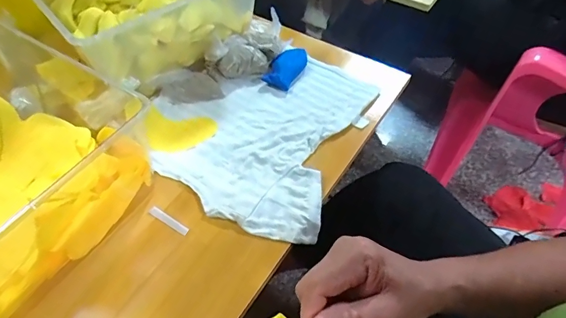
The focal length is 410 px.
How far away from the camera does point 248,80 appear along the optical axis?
0.649 meters

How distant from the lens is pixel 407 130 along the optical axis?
1230 millimetres

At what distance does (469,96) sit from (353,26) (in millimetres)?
340

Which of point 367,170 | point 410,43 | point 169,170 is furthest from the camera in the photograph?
point 367,170

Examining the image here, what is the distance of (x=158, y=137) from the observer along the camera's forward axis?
1.858 ft

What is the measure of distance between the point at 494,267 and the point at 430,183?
266 mm

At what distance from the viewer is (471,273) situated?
32.2cm

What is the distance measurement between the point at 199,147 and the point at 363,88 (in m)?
0.271

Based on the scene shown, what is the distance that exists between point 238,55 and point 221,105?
85 millimetres

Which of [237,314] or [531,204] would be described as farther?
[531,204]

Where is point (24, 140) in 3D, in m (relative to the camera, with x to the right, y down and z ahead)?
(-0.342, -0.025, 0.537)

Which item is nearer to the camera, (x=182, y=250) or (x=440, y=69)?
(x=182, y=250)

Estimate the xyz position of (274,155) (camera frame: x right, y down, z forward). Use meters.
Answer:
(-0.012, -0.004, 0.551)

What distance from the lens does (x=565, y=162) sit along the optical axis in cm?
81.4

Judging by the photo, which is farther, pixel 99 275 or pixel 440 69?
pixel 440 69

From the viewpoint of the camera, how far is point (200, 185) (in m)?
0.526

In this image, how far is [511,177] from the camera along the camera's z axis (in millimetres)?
1132

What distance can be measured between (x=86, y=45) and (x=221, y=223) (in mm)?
286

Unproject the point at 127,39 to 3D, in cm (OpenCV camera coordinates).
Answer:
(-21.1, -16.2, 55.0)

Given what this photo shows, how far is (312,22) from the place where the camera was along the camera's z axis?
3.320ft

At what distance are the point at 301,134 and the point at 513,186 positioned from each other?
80.8cm

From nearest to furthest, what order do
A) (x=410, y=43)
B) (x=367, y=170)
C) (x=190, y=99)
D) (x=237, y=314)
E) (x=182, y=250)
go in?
(x=237, y=314) → (x=182, y=250) → (x=190, y=99) → (x=410, y=43) → (x=367, y=170)

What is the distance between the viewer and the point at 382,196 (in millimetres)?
625
